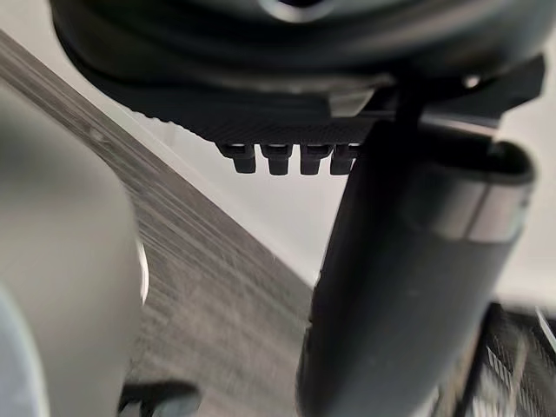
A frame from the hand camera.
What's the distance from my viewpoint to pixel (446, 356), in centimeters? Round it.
Relative to the camera, pixel (446, 356) sits at a depth of 6 centimeters.

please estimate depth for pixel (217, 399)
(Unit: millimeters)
The camera is separated from pixel (217, 399) by 619 millimeters.

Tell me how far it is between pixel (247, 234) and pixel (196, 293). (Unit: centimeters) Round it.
The distance of pixel (247, 234) from pixel (196, 293) is about 19 centimeters.

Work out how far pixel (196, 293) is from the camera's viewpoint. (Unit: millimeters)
From the lens, pixel (196, 293) is about 603 millimeters away.

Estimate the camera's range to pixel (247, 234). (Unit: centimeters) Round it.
The camera is separated from pixel (247, 234) by 68 centimeters.

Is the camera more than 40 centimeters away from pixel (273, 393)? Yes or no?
Yes

